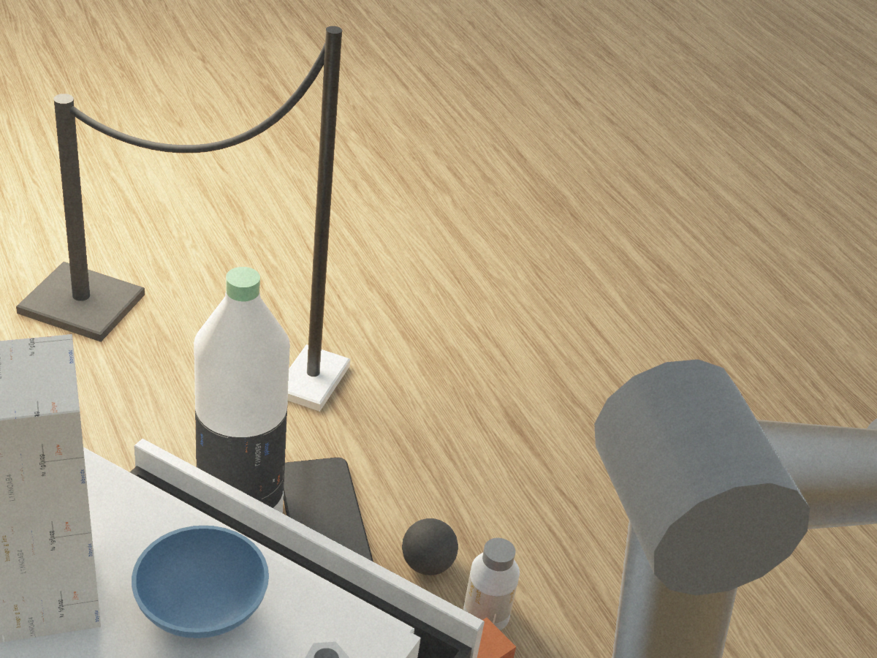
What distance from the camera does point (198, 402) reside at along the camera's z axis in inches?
47.14

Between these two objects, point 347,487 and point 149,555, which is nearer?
point 149,555

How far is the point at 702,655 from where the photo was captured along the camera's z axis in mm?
617

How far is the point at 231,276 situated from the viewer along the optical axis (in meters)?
1.129

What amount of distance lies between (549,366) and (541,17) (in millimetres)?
961

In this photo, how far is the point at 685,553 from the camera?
0.538m

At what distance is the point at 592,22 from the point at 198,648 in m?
1.718

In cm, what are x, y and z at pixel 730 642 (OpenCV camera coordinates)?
(29.0, 31.1, 126.8)

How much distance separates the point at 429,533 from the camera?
49.66 inches

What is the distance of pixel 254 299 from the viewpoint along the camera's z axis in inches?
44.68

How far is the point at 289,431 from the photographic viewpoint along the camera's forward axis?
4.685ft

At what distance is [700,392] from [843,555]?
0.903 meters

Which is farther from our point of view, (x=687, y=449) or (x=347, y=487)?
(x=347, y=487)

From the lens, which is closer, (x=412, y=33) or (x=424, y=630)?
(x=424, y=630)

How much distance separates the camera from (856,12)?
2.472 metres

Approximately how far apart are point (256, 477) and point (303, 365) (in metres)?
0.276

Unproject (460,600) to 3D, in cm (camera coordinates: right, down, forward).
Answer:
(2.2, 27.1, 127.2)

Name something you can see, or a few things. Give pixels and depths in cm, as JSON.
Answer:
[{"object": "bowl", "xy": [199, 580], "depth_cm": 87.7}, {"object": "bottle", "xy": [243, 392], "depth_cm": 116.0}]
